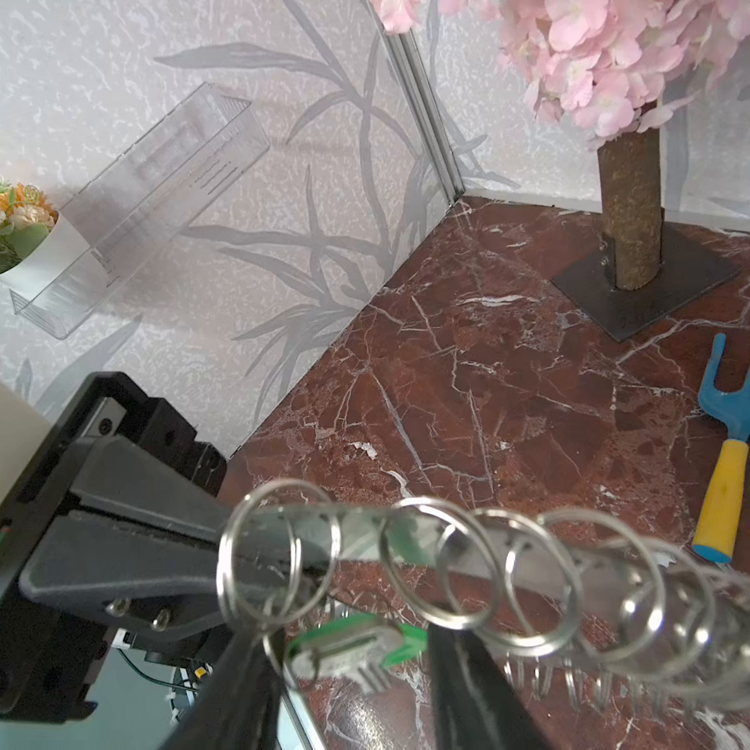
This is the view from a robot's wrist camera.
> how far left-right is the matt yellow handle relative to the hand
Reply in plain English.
Seen from the wrist camera, the matt yellow handle is offset from the fingertips by 29.2 cm to the right.
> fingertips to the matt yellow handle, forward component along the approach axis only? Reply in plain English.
The along-axis distance from the fingertips to the matt yellow handle works out to 19.2 cm.
